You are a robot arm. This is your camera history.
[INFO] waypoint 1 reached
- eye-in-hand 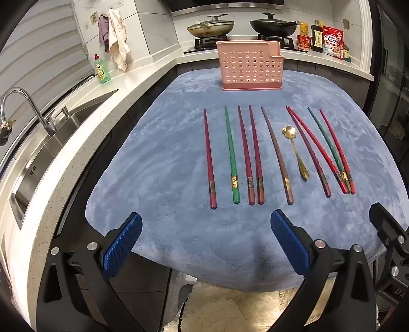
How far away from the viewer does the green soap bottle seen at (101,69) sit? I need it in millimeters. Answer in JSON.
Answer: {"result_mm": 700}
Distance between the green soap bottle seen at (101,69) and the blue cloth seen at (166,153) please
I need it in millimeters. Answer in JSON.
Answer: {"result_mm": 942}
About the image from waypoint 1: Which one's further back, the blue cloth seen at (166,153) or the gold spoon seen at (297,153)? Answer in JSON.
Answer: {"result": "blue cloth"}
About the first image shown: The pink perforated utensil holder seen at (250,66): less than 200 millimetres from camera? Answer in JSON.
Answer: {"result": false}
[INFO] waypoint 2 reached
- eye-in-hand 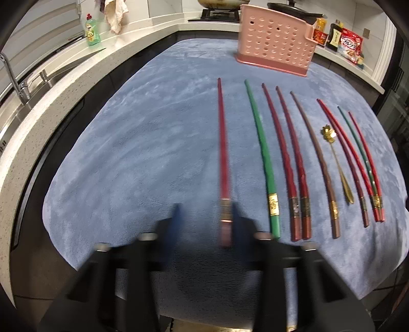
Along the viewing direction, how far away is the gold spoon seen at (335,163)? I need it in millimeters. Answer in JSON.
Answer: {"result_mm": 150}
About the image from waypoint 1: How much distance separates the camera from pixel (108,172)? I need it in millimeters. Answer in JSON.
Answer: {"result_mm": 275}
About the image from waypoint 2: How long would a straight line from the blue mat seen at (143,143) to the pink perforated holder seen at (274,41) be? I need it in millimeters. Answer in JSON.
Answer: {"result_mm": 329}
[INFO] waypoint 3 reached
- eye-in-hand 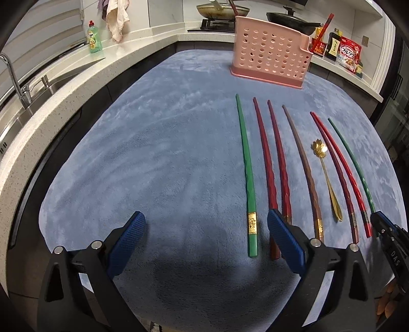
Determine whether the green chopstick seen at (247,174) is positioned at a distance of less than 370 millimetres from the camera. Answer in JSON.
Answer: {"result": true}
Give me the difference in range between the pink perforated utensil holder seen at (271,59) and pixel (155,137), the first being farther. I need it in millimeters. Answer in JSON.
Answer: {"result_mm": 72}
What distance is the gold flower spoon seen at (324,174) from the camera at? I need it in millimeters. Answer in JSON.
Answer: {"result_mm": 160}
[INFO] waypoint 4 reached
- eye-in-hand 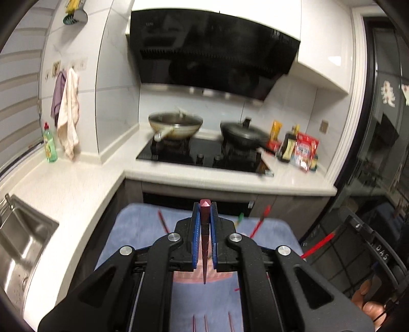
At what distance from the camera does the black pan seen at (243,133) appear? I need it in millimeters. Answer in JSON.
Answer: {"result_mm": 821}
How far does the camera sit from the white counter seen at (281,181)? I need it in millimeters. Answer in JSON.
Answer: {"result_mm": 797}
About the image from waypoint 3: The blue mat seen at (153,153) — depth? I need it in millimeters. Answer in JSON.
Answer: {"result_mm": 173}
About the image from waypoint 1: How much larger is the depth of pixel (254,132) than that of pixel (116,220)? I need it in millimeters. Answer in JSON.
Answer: {"result_mm": 69}
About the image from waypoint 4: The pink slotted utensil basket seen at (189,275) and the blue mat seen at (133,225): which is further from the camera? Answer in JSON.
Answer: {"result": "blue mat"}
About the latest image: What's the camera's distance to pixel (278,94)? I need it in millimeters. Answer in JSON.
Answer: {"result_mm": 1065}
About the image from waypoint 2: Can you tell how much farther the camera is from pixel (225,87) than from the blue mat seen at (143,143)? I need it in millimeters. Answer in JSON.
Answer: {"result_mm": 60}
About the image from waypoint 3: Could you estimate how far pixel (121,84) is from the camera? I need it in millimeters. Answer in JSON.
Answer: {"result_mm": 334}
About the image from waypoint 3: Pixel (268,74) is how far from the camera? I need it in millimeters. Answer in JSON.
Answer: {"result_mm": 292}
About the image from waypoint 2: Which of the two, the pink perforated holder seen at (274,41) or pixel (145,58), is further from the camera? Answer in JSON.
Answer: {"result": "pixel (145,58)"}
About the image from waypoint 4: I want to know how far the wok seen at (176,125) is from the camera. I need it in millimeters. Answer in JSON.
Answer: {"result_mm": 777}
